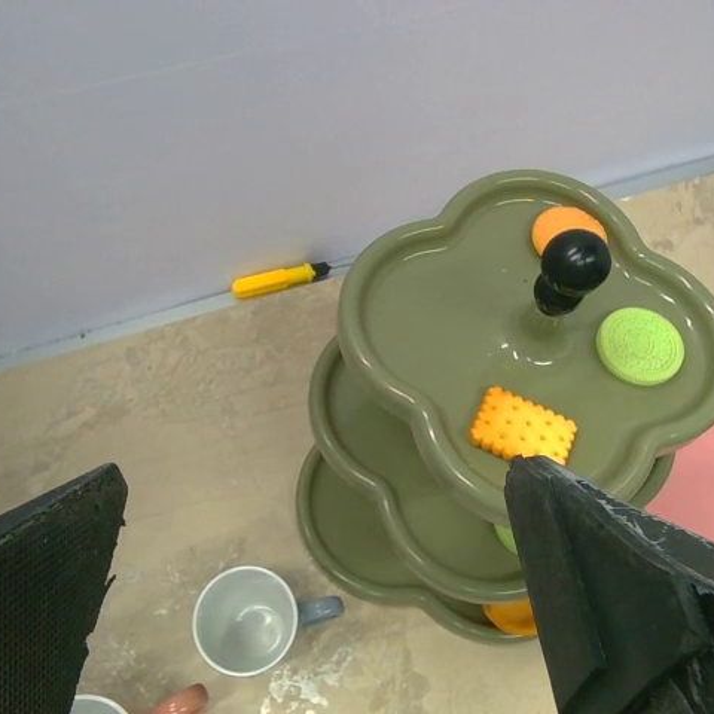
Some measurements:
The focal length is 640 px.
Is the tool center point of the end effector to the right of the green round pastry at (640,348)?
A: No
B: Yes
A
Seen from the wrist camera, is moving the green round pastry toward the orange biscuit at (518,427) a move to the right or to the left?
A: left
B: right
A
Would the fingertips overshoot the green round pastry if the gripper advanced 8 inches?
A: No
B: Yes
B
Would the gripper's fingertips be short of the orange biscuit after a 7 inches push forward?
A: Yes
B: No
B
